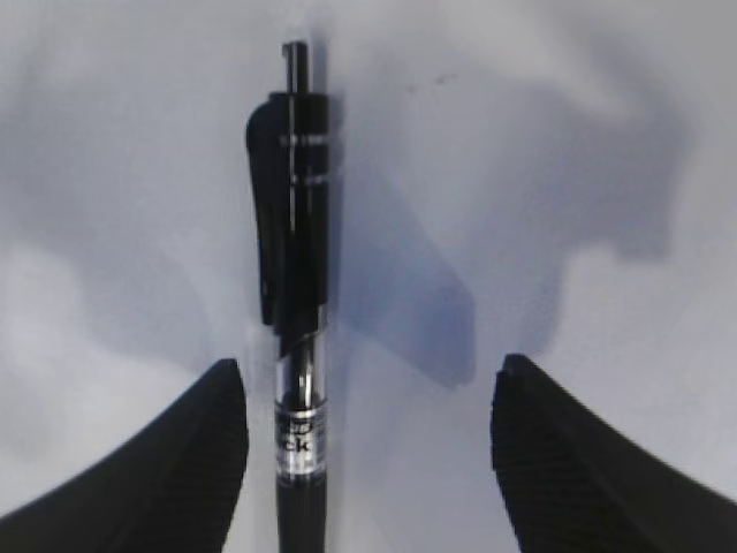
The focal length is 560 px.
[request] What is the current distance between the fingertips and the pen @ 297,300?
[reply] 2.2 cm
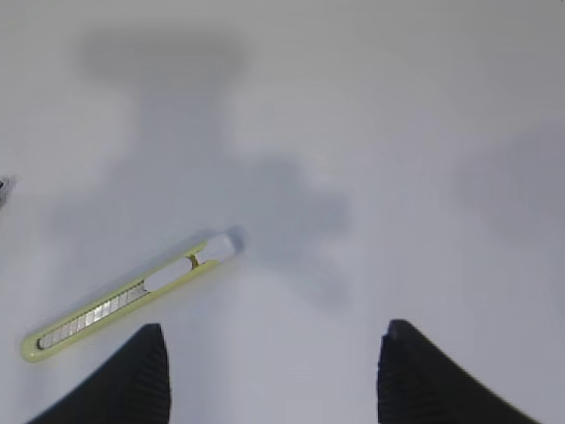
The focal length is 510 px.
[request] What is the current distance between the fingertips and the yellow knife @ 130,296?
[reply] 17.5 cm
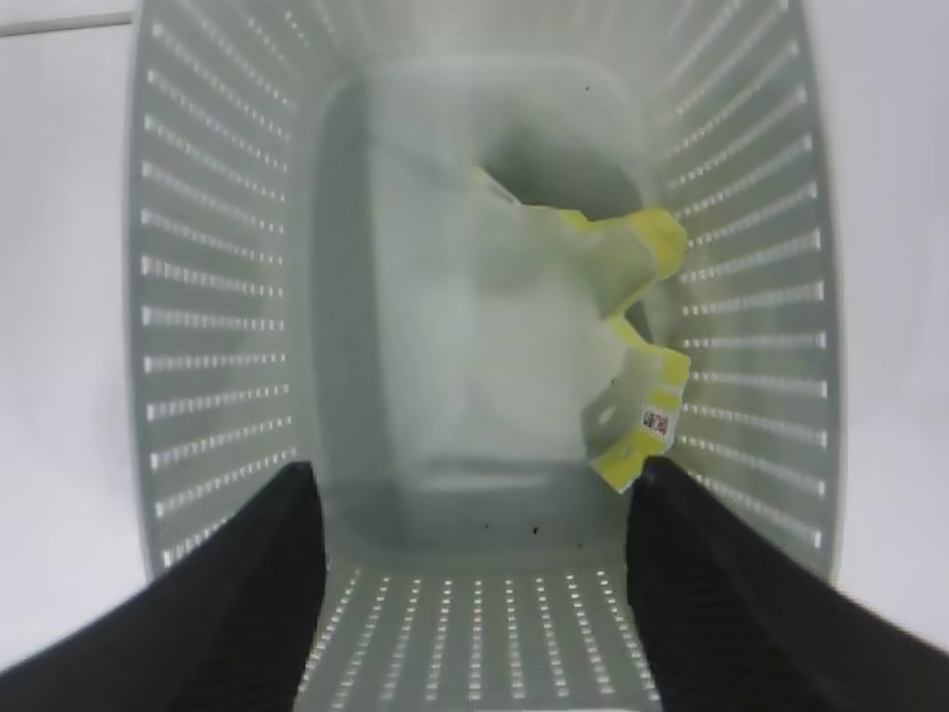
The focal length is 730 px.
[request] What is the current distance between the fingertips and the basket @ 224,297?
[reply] 12.2 cm
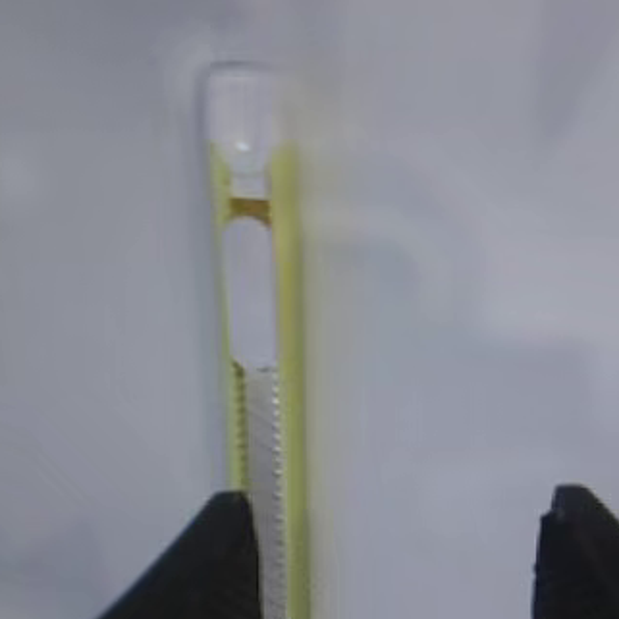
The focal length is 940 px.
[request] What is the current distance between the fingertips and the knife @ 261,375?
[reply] 6.1 cm
